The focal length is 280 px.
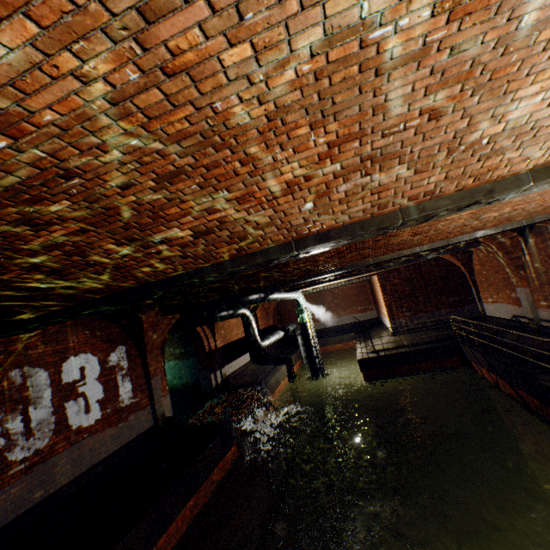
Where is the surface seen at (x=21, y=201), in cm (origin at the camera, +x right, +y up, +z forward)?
(-175, 51, 190)

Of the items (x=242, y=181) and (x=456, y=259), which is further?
(x=456, y=259)

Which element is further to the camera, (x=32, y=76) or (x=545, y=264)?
(x=545, y=264)

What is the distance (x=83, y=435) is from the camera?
734 cm

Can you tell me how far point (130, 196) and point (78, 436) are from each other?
8.10 meters

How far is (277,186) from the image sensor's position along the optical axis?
236cm

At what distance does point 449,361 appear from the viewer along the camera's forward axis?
547 inches

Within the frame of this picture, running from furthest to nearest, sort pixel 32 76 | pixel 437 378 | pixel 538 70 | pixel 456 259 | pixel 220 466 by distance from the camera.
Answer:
1. pixel 456 259
2. pixel 437 378
3. pixel 220 466
4. pixel 538 70
5. pixel 32 76

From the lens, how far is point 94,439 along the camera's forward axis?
759 cm

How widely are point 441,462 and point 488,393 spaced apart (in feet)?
13.0

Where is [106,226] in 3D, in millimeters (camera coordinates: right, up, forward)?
(-1519, 439, 2486)

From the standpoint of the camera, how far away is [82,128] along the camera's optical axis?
4.60ft

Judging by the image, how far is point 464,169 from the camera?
2.59 m

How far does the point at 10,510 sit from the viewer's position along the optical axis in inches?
222

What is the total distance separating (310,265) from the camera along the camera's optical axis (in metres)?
7.60

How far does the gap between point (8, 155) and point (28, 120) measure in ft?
1.10

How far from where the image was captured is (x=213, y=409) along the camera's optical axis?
501 inches

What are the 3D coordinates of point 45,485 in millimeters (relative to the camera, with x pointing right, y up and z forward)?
(-5247, -4796, 6277)

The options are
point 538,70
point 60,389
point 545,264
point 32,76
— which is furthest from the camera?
point 545,264

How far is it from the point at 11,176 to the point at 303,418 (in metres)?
20.8

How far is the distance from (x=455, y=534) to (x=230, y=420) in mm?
8698

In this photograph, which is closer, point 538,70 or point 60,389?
point 538,70

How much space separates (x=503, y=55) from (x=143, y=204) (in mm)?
2563
